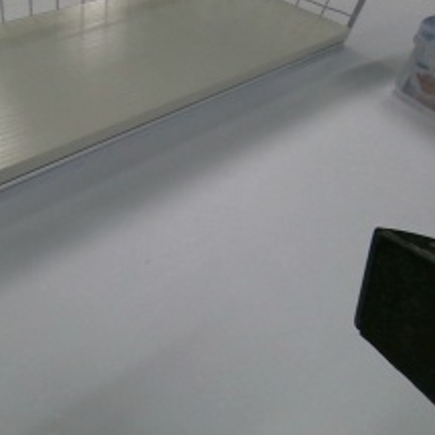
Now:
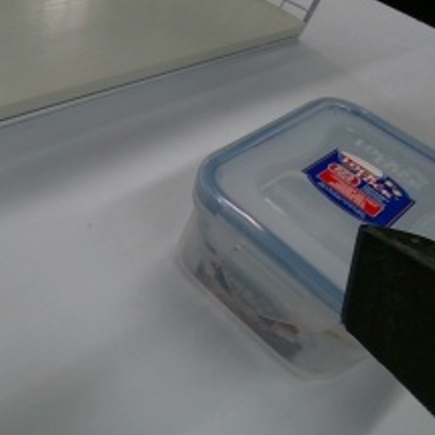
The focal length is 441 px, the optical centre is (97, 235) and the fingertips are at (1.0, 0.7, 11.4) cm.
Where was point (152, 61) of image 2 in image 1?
[194, 87]
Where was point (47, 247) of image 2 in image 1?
[108, 284]
